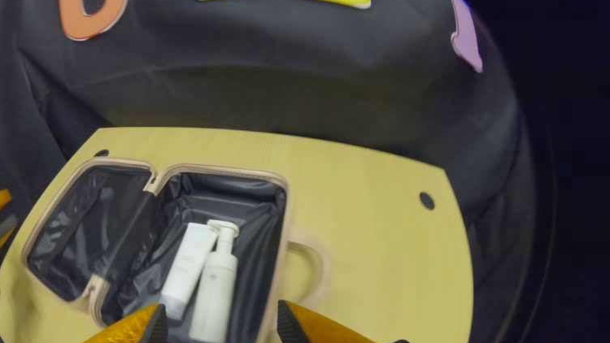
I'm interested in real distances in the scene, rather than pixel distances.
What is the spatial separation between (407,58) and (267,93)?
13.30 inches

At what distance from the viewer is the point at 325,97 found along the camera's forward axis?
1.973 ft

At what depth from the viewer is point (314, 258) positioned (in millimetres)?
386

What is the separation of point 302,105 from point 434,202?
0.372 m

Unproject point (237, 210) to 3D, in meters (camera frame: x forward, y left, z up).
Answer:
(0.420, 0.109, -0.072)

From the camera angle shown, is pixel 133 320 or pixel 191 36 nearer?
pixel 133 320

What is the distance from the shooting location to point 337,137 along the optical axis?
2.222ft

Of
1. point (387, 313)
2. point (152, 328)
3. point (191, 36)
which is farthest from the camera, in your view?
point (191, 36)

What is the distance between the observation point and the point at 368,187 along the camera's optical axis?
0.509m

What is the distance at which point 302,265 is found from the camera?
0.375m

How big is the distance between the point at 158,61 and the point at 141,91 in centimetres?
11.6

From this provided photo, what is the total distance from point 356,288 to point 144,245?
33.0cm

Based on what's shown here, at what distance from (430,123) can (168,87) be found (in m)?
0.633

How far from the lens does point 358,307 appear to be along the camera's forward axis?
1.088ft

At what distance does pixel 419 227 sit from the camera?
452mm

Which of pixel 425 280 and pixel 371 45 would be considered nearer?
pixel 425 280

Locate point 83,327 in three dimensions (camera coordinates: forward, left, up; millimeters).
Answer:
(232, 325, -266)

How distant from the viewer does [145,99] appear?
56.7 centimetres

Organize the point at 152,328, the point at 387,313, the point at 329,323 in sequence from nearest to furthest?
1. the point at 152,328
2. the point at 329,323
3. the point at 387,313

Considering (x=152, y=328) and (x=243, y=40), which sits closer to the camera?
(x=152, y=328)

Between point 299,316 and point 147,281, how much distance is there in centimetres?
31.6

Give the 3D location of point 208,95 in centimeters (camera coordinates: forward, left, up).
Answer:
(58.0, 20.9, 21.0)

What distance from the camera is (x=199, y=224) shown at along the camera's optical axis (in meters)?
0.389
